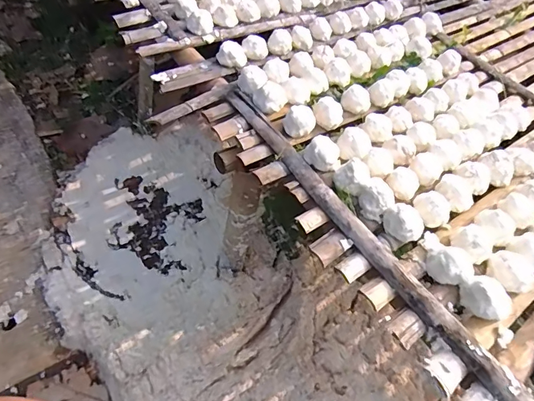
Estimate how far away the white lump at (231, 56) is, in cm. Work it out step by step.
Endpoints: (215, 56), (247, 56)
Physical span: about 8.3 cm
Span in the image = 247 - 215 = 32 px
Focal length: about 430 px
Depth = focal length * physical span / span in the image = 430 * 8.3 / 32 = 111.5 cm
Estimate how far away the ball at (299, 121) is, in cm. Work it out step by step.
Endpoints: (299, 104), (299, 138)
Physical span: about 7.8 cm
Span in the image = 138 - 104 = 34 px
Depth = focal length * physical span / span in the image = 430 * 7.8 / 34 = 98.6 cm
